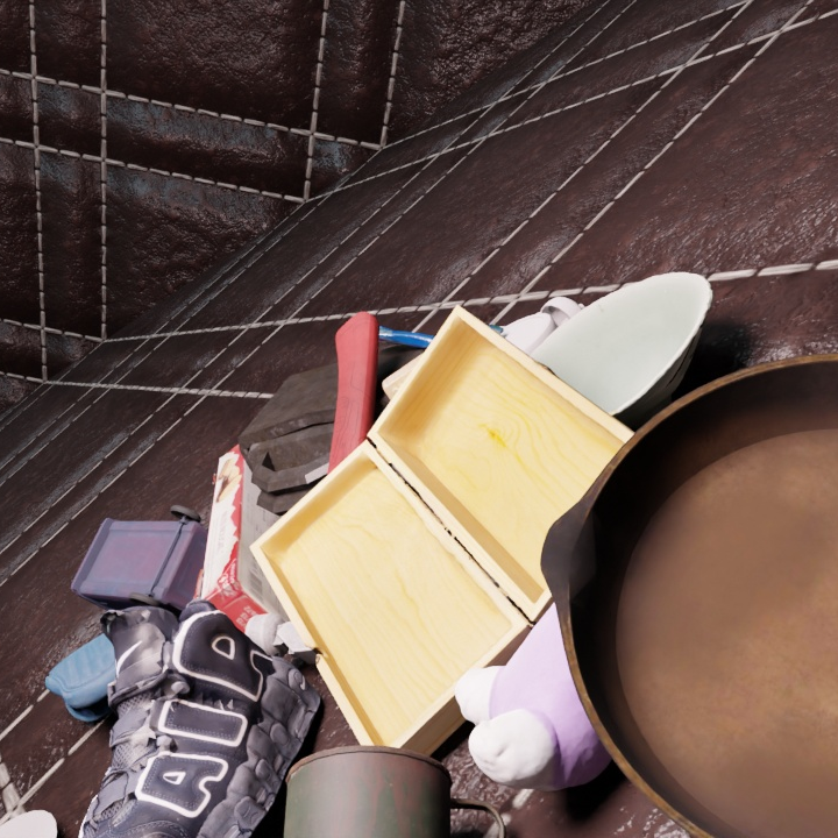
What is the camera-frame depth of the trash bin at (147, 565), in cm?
103.0
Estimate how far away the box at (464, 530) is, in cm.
71.4
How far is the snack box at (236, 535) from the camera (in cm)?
98.7
